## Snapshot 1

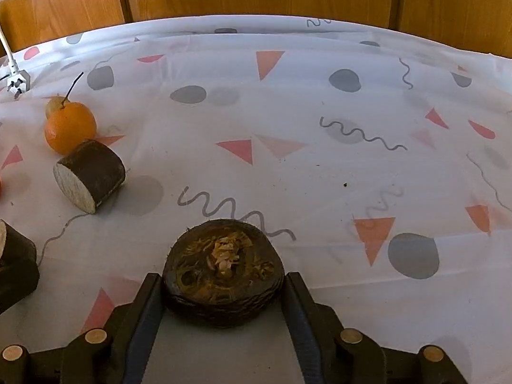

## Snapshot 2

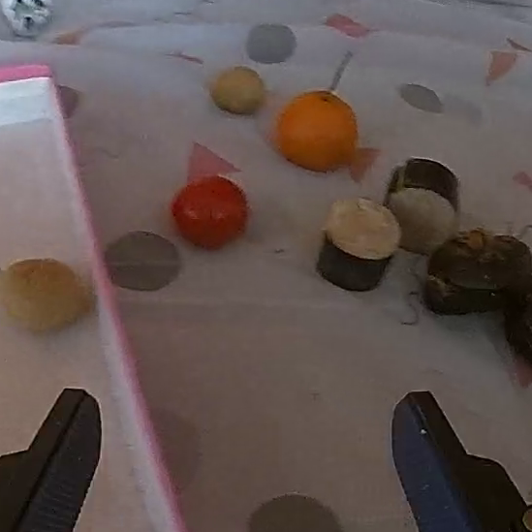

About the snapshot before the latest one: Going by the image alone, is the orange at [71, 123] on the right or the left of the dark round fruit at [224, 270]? left
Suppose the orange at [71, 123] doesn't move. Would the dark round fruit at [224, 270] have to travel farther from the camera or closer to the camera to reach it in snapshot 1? farther
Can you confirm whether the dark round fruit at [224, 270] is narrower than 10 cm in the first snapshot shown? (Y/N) Y
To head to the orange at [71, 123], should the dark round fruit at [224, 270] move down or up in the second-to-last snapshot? up
